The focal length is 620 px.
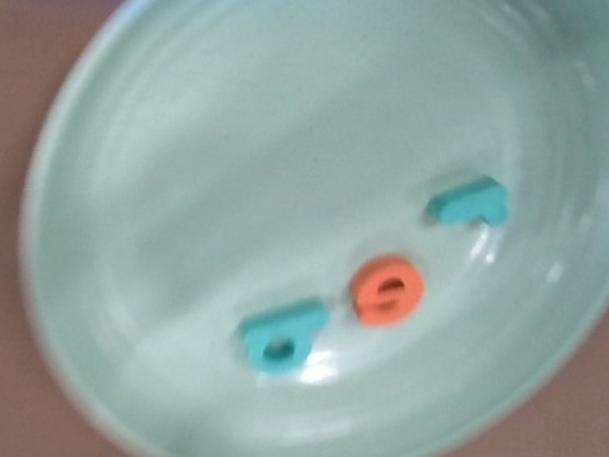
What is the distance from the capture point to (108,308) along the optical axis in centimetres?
19.9

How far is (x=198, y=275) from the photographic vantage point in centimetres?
20.9

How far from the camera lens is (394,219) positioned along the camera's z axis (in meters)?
0.22

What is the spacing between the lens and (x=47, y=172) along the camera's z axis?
0.16 meters

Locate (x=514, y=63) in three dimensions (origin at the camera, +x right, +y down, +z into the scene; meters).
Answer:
(0.064, -0.050, 0.204)

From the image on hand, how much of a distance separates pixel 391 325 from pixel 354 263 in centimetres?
3.4

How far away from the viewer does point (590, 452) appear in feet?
1.05

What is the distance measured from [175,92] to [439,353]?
0.474 ft

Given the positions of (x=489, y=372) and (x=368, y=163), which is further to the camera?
(x=489, y=372)

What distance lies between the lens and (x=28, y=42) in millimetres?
167

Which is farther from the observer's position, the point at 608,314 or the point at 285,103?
the point at 608,314

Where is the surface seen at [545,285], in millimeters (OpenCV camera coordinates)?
(88, 22, 240)

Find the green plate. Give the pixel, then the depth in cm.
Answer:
(198,134), 18.7 cm

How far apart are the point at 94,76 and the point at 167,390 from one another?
0.12 m

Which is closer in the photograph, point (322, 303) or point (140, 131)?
point (140, 131)

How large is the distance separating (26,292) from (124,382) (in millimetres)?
45

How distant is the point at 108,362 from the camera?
0.20 m

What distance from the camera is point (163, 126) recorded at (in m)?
0.18
